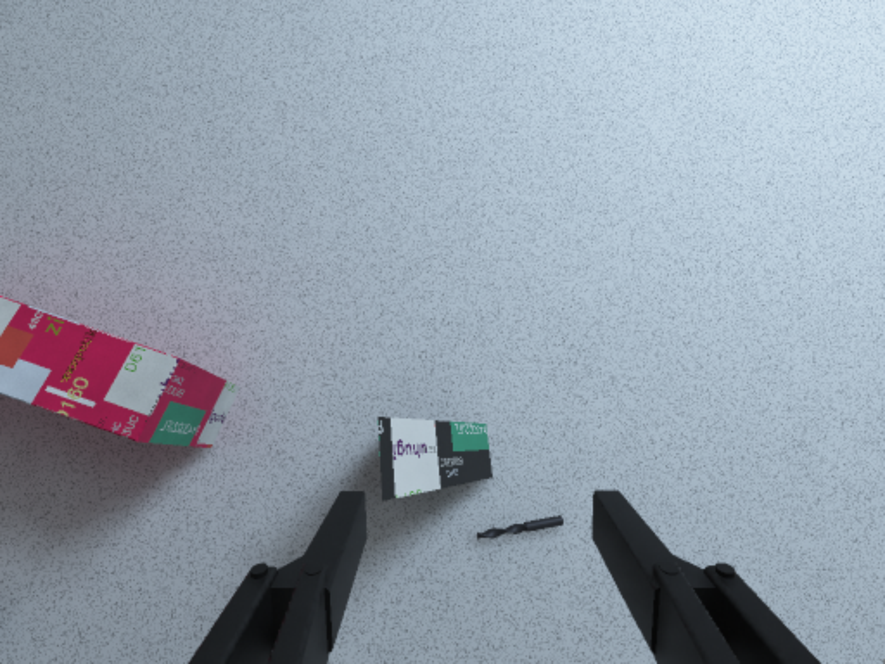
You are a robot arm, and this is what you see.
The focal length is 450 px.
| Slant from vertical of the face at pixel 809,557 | 90 degrees |
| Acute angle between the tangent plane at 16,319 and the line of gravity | 90 degrees |
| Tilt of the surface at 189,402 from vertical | 0 degrees |
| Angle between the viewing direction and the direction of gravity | 17 degrees |
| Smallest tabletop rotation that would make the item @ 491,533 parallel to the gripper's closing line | 9 degrees |
